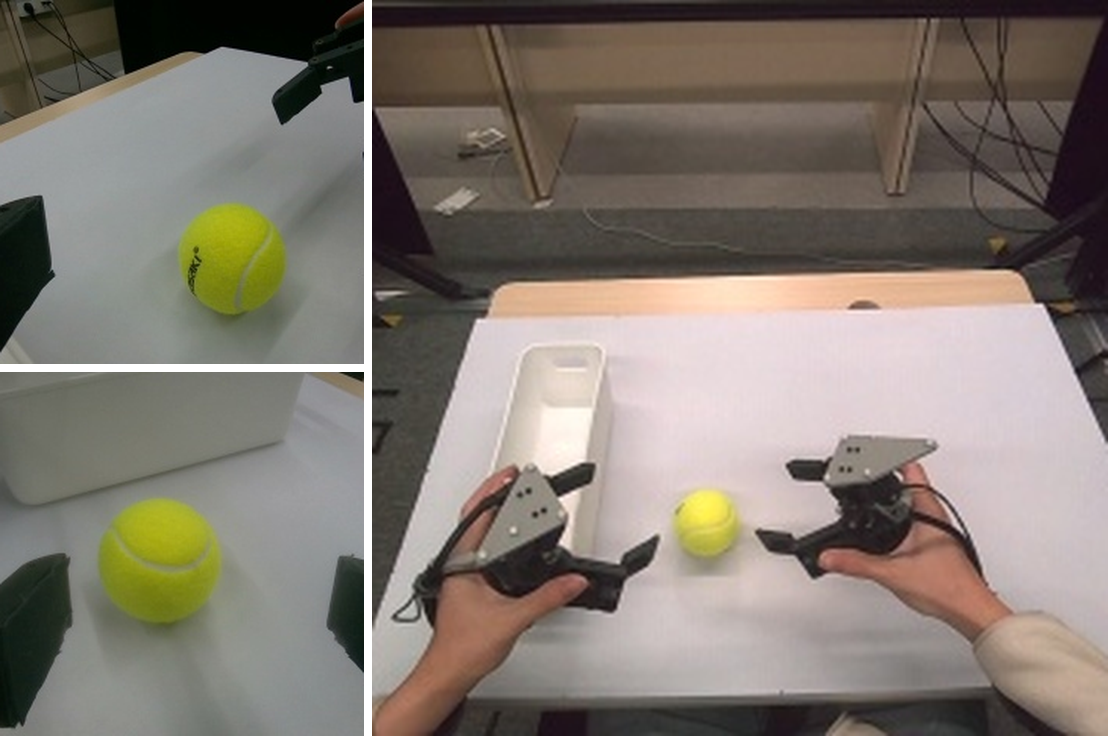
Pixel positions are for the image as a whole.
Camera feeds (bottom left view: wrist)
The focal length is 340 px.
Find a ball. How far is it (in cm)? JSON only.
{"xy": [159, 561], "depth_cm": 15.7}
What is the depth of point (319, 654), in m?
0.181
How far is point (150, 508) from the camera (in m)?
0.170
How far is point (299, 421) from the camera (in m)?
0.375
